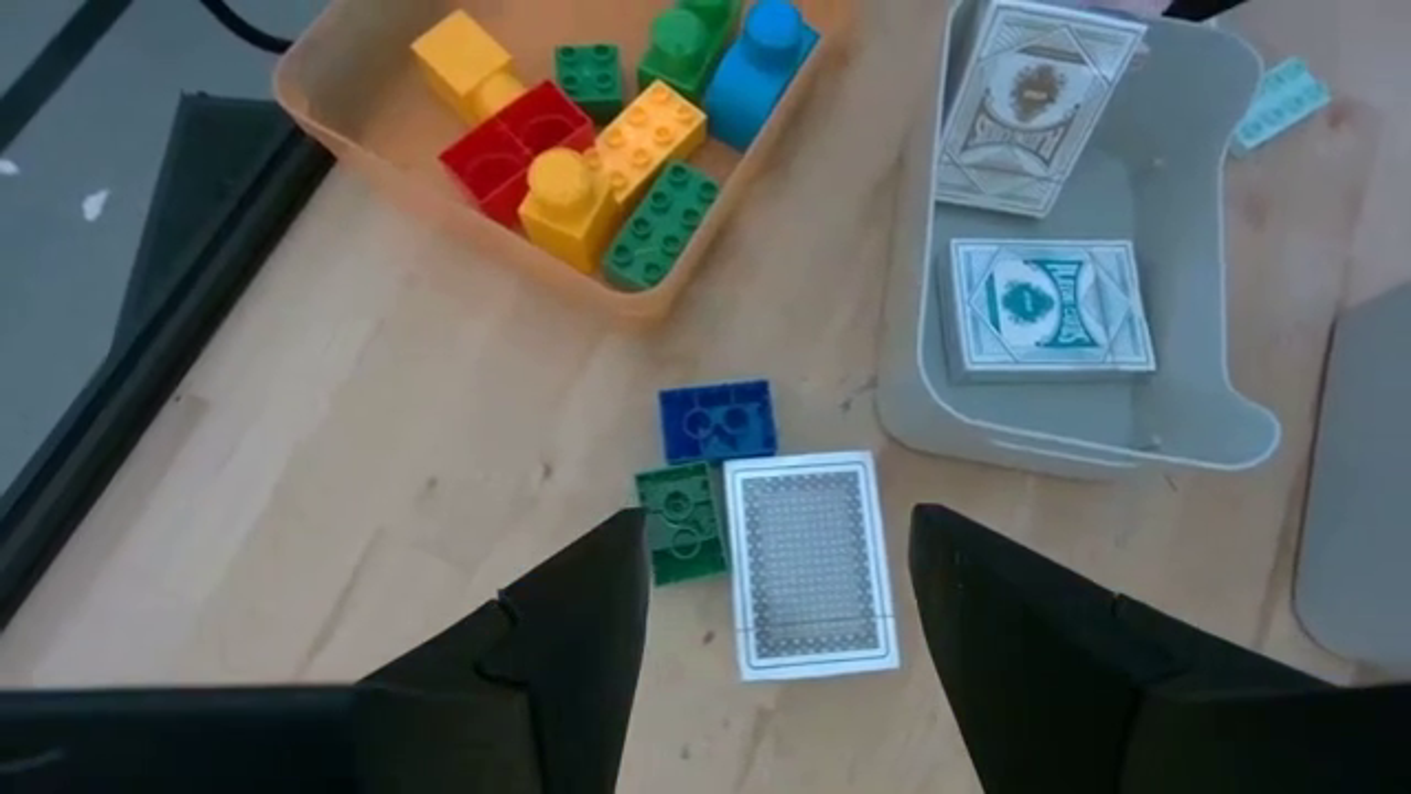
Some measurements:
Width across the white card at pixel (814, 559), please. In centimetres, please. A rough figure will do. about 6 centimetres
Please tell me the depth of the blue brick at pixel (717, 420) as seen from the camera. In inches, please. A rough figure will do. about 12 inches
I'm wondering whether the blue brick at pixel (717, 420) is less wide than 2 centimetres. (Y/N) N
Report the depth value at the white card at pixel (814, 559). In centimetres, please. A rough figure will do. about 30 centimetres
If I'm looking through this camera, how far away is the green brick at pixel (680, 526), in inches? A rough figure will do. about 12 inches
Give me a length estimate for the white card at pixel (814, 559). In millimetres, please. about 91 millimetres
